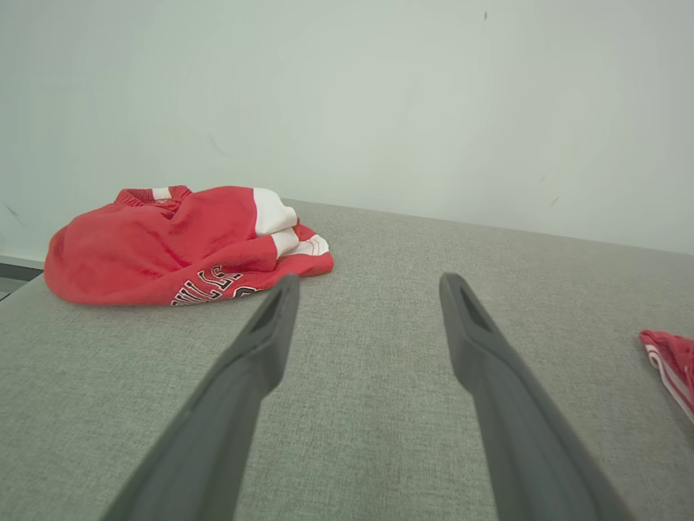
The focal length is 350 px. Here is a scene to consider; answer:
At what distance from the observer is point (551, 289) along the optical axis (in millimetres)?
307

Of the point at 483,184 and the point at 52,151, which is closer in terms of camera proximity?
the point at 483,184

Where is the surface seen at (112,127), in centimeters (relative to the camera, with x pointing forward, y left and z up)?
(61.7, 39.5, 22.4)

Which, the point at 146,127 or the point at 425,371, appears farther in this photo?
the point at 146,127

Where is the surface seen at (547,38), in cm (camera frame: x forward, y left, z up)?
(47.7, -27.9, 30.9)

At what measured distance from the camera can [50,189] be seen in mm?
688

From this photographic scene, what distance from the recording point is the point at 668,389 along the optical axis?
0.215 meters

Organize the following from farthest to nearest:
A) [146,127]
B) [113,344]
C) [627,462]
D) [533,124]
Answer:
[146,127] > [533,124] > [113,344] > [627,462]

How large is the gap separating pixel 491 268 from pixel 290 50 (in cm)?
43.2

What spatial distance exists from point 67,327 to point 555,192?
64.8 centimetres

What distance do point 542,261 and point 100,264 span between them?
0.404 meters

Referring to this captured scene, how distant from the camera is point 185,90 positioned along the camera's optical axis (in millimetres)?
574

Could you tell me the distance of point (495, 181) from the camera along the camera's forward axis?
0.572m

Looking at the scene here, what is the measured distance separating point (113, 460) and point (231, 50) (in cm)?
55.4

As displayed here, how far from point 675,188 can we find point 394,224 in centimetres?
50.1

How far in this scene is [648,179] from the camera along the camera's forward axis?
21.08 inches

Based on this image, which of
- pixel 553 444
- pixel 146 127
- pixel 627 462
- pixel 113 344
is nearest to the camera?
pixel 553 444

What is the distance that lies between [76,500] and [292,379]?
0.116 metres

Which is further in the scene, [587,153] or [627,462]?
[587,153]

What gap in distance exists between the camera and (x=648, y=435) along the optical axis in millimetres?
189

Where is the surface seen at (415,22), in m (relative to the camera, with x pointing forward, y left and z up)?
(0.493, -0.096, 0.331)

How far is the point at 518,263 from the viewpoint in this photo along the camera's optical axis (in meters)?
0.345

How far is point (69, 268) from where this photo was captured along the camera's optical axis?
287mm
